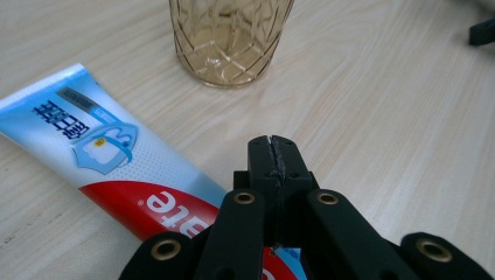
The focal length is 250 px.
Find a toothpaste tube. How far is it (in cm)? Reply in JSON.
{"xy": [64, 120], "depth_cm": 13.1}
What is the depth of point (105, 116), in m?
0.14
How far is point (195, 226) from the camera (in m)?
0.09
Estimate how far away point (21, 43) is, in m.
0.17
